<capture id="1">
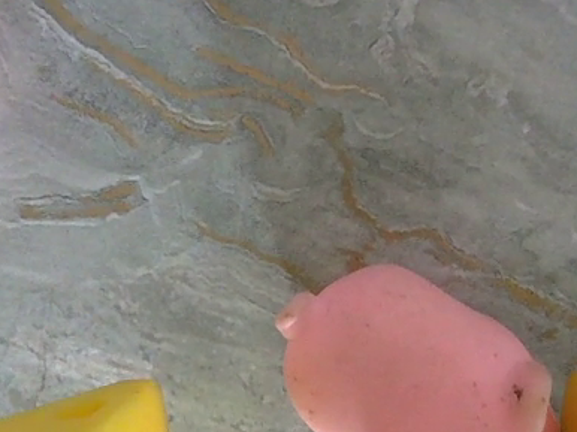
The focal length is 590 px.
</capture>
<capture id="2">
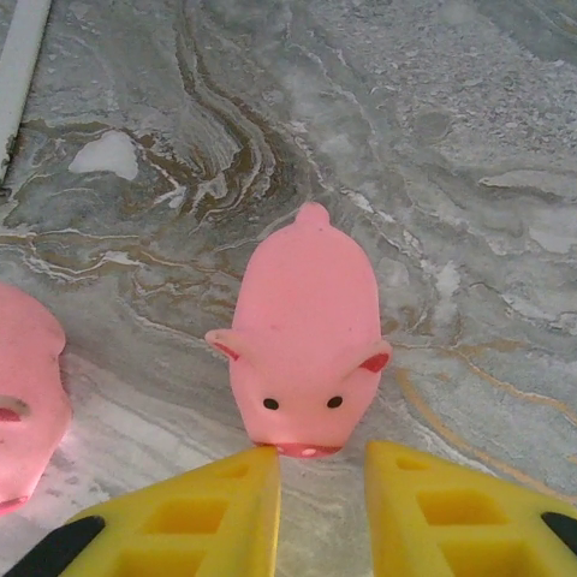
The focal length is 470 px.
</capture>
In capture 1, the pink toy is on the right.
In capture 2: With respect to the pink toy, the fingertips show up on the right side of the frame.
